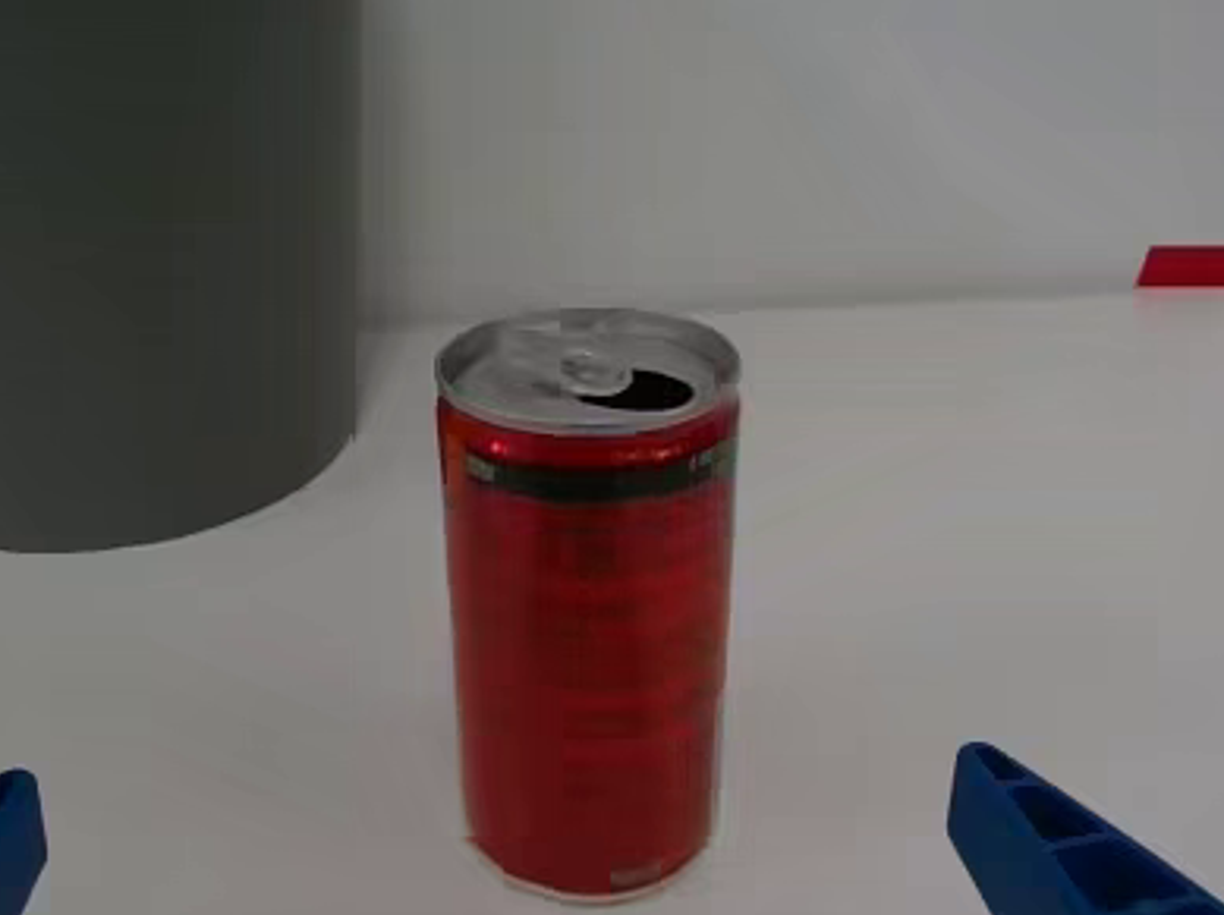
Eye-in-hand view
What's your best estimate of how long the can is?
[a] 9.5 inches [b] 2.0 inches [c] 0.9 inches [d] 4.3 inches
Answer: [d]
closer one? the can / the gray bin
[a] the can [b] the gray bin
Answer: [a]
What's the actual width across the can?
[a] 8.2 inches [b] 1.9 inches [c] 3.9 inches
Answer: [b]
